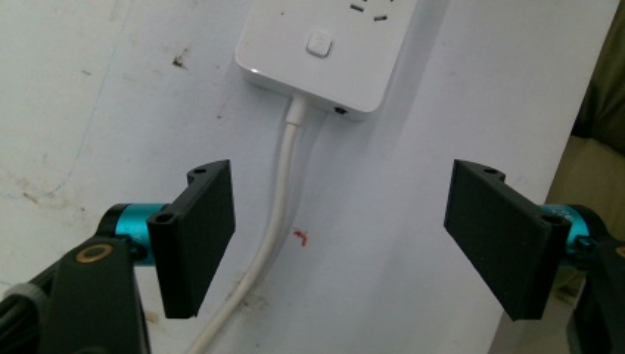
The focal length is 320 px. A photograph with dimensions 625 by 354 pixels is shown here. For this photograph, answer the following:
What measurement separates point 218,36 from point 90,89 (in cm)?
8.8

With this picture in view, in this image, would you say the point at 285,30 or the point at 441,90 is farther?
the point at 441,90

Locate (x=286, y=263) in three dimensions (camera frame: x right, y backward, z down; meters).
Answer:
(-0.017, -0.208, 0.056)

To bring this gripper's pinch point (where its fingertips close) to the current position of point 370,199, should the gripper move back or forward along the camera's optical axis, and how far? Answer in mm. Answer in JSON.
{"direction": "forward", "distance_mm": 97}

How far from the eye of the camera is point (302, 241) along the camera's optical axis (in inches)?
8.17

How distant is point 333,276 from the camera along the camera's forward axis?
0.21 metres

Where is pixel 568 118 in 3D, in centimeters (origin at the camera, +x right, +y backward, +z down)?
(17.1, -21.2, -3.9)

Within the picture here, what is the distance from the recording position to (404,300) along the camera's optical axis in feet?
0.69

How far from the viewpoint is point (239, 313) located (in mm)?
207

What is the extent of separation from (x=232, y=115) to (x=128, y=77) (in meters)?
0.07

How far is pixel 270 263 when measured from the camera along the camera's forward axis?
20.7 centimetres

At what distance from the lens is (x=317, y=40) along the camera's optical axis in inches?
6.89

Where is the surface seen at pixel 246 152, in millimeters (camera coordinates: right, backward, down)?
(-42, -205, -16)

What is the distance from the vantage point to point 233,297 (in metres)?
0.20

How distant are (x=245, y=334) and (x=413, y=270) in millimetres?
118

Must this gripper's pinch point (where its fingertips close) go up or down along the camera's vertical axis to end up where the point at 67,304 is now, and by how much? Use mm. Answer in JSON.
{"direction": "down", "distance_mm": 19}

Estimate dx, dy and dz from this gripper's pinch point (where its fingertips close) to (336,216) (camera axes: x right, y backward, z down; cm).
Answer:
(0.6, -9.7, 2.3)

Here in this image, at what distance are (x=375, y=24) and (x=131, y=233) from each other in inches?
6.34

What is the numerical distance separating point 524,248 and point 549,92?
0.618ft

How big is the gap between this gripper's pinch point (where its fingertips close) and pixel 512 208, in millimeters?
52

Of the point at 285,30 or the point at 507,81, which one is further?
the point at 507,81

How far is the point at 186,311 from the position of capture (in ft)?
0.26

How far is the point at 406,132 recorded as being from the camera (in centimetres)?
20.9

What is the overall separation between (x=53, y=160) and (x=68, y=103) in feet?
0.12
